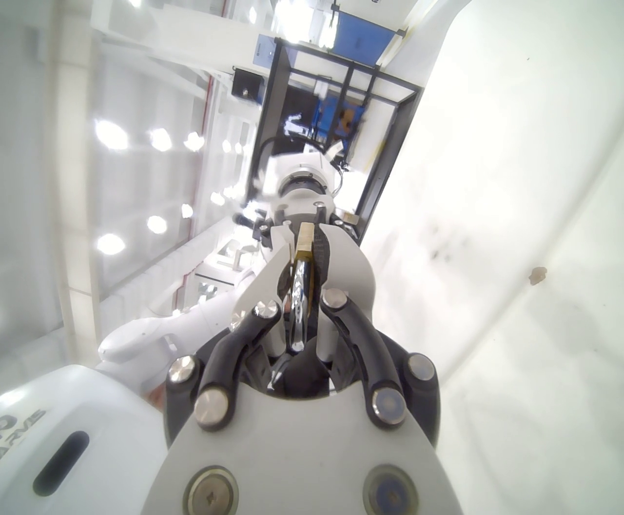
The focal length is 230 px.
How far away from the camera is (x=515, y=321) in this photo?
0.542 ft

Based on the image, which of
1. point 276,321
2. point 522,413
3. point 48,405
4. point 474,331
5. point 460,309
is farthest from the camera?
point 48,405

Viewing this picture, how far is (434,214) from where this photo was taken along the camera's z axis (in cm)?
31.4

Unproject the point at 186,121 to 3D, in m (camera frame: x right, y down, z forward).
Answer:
(-2.092, -2.404, 4.315)

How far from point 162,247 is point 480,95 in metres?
5.437

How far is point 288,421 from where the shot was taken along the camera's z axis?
0.187 ft

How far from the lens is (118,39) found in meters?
2.732

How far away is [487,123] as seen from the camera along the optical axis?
0.828ft

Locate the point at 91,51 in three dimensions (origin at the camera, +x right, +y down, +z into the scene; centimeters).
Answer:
(-229.7, -221.6, 239.2)

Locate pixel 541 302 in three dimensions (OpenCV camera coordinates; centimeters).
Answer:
(17.1, 3.7, 15.1)

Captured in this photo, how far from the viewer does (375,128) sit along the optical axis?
9.976ft

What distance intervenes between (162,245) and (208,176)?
5.799 feet

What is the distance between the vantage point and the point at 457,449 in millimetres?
179

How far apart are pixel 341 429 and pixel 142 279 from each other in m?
5.076

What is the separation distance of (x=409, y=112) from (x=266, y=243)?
4.278 feet

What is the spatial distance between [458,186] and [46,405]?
0.561 meters

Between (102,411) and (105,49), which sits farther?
(105,49)

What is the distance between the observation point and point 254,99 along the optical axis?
3.142m

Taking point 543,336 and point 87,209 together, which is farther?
point 87,209

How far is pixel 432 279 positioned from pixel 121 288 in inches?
191.26

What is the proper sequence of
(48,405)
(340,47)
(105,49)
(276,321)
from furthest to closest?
(340,47), (105,49), (48,405), (276,321)

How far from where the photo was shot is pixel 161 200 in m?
4.349
